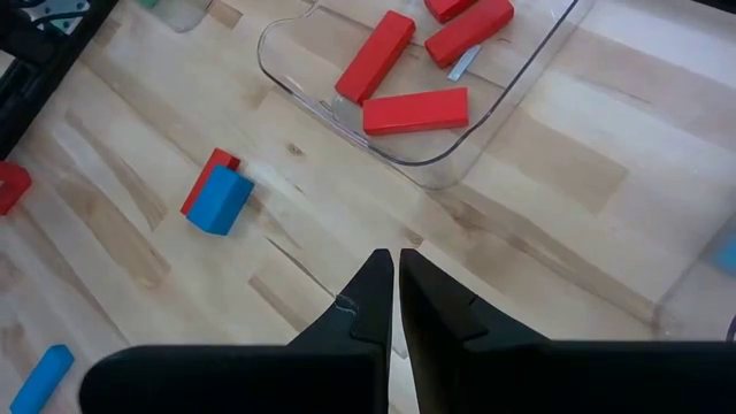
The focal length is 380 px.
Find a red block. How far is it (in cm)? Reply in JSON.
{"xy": [382, 50], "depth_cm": 33.9}
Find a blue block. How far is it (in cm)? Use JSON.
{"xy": [228, 188], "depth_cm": 34.6}
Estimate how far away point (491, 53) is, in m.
0.327
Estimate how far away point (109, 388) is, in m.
0.034
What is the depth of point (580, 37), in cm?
30.7
